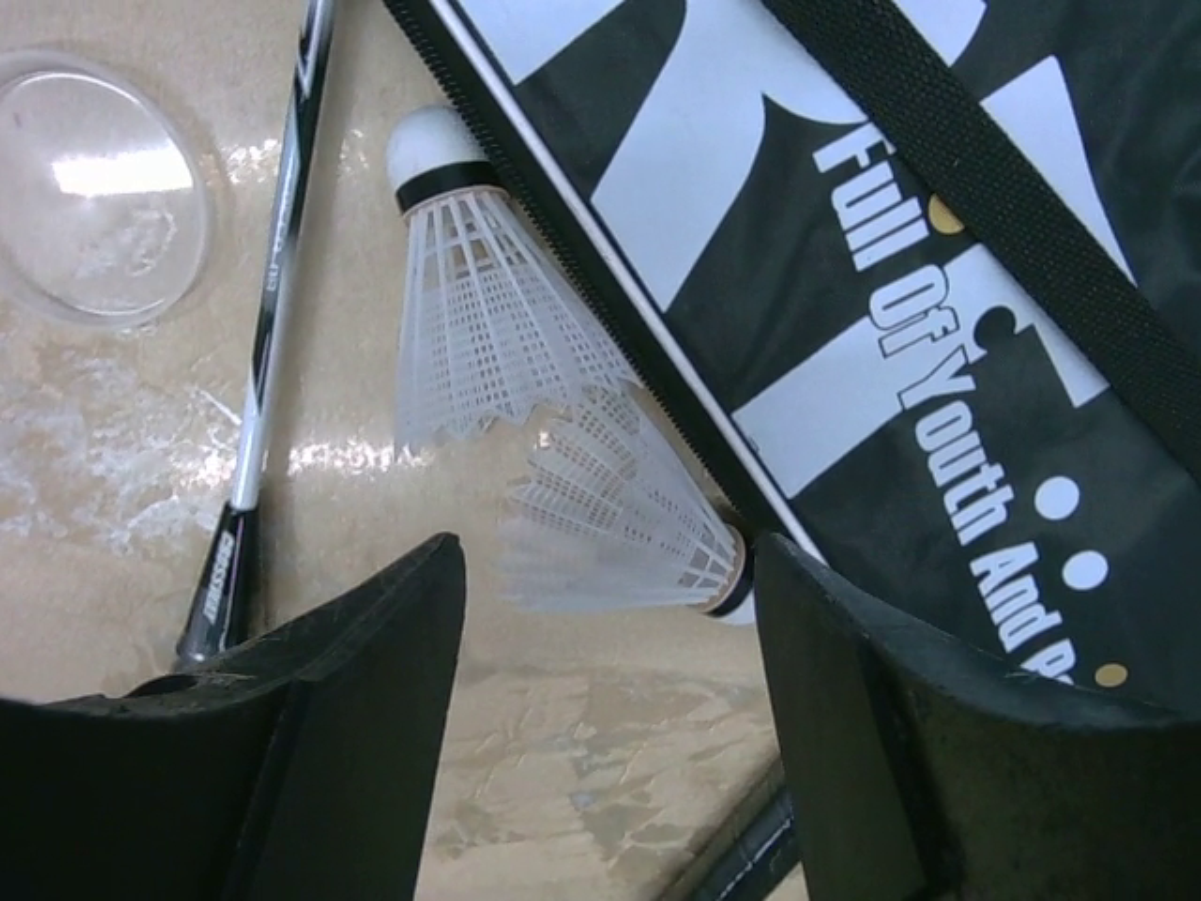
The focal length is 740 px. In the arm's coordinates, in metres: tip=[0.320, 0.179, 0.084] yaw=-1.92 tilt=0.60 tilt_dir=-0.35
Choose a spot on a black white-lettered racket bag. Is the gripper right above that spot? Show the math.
Black white-lettered racket bag: pixel (882, 398)
Going straight down, the gripper lands at: (611, 456)
Gap right in the picture ≈ 0.069 m
Gap up in the picture ≈ 0.022 m
Picture right, in the arm's axes = (cos(yaw), sin(yaw)) = (cos(-1.92), sin(-1.92)) = (-0.342, -0.940)
Picture up, in the arm's axes = (-sin(yaw), cos(yaw)) = (0.940, -0.342)
Move = gap right × picture right + gap up × picture up = 0.069 × (-0.342, -0.940) + 0.022 × (0.940, -0.342) = (-0.003, -0.072) m
Goal = tip + move = (0.320, 0.179) + (-0.003, -0.072) = (0.317, 0.107) m
Distance to move = √((-0.003)² + (-0.072)²) = 0.072 m
Lined up (within 0.02 m)? 0.072 ≥ 0.02, so no
